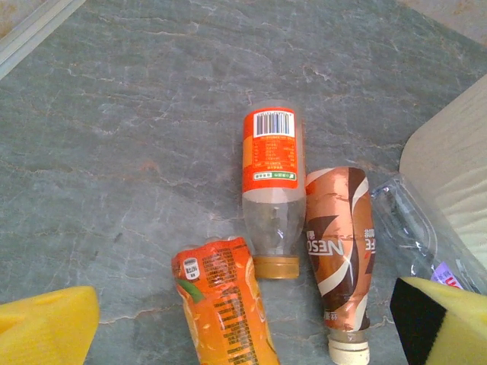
> Which of the orange-labelled bottle at pixel <272, 190> or the brown bottle at pixel <340, 251> would a wiper moving downward from the image's top border reach sooner?
The orange-labelled bottle.
> If a tool sweeps the brown bottle at pixel <340, 251> leftward in the camera image, does the brown bottle at pixel <340, 251> get closer to the orange bottle at pixel <224, 304>?
Yes.
> Would packing the brown bottle at pixel <340, 251> away shrink the tally of items right of the gripper in the camera's view?
Yes.
